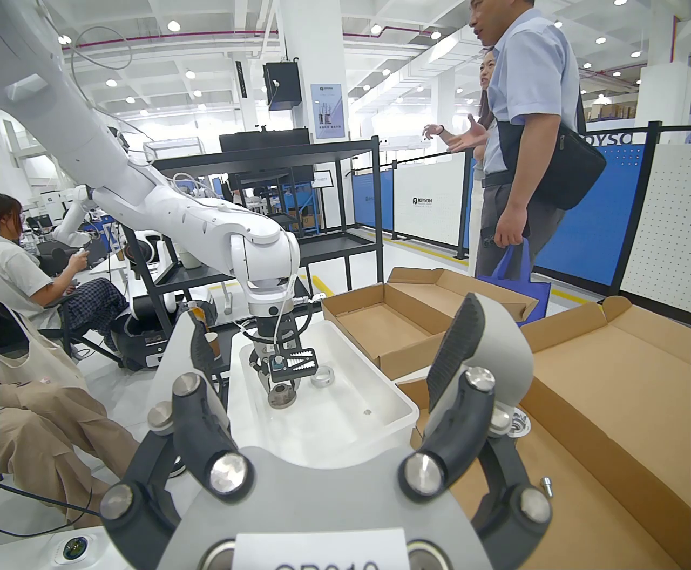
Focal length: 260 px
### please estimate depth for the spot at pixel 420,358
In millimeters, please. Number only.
514

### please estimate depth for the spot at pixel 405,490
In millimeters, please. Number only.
53

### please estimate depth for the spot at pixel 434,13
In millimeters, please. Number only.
2835

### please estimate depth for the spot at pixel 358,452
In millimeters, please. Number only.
289

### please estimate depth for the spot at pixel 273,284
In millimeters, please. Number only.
414

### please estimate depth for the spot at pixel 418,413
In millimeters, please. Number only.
314

